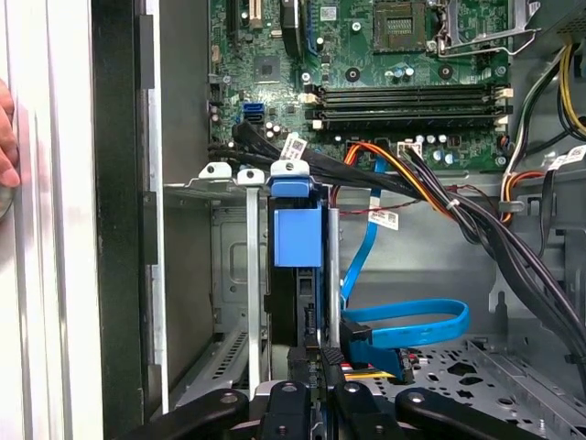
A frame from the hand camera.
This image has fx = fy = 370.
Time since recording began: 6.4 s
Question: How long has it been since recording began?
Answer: It has been 6.4 s since recording began.

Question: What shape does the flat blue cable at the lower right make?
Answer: It bends round into a flattened loop.

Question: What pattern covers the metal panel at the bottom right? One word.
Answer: Holes

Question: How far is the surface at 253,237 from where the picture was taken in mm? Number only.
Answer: 169

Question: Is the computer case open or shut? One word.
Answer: Open

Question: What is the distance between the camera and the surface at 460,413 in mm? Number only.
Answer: 95

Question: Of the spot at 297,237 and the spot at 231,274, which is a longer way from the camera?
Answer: spot at 231,274

